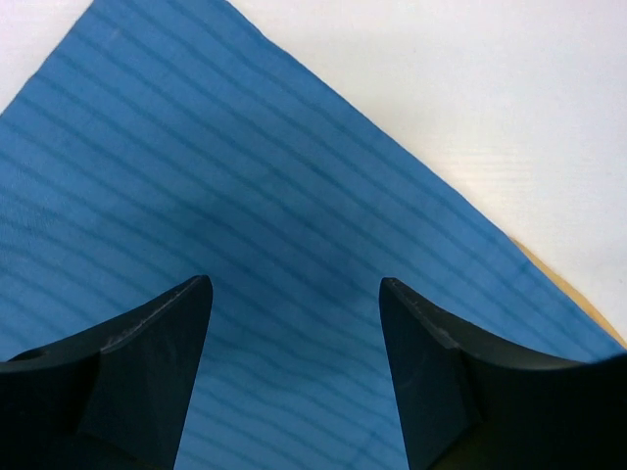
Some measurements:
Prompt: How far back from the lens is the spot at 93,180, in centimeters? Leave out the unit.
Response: 16.8

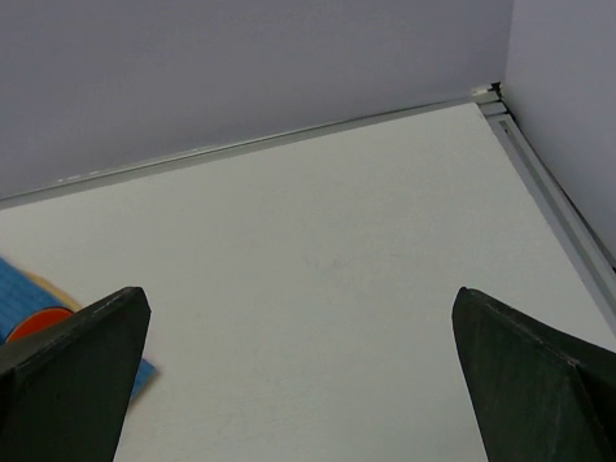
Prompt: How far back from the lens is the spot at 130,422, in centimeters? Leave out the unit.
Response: 51.1

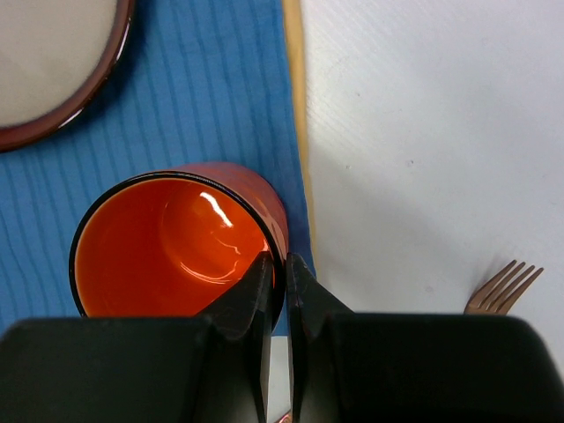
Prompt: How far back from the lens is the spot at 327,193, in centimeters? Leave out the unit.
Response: 22.1

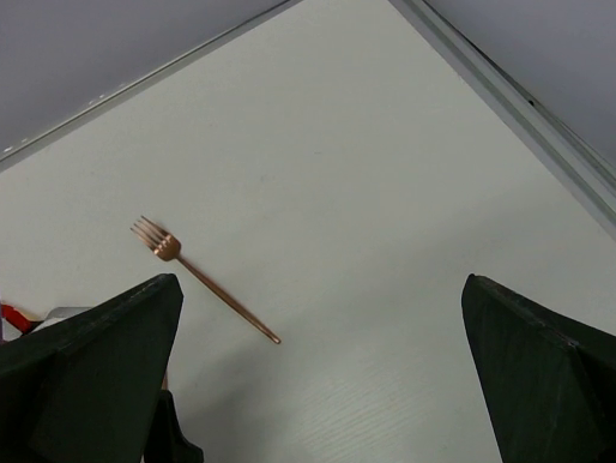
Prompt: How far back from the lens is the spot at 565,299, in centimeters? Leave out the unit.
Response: 38.3

